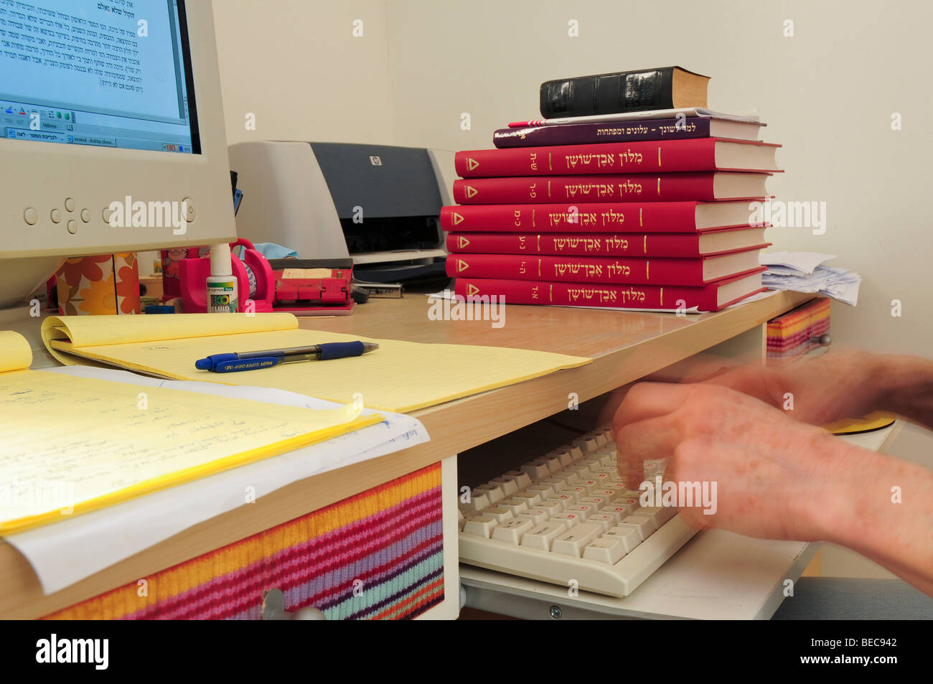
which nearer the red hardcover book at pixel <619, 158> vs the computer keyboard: the computer keyboard
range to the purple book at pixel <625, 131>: 99.6 centimeters
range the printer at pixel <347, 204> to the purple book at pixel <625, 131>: 38.9 centimeters
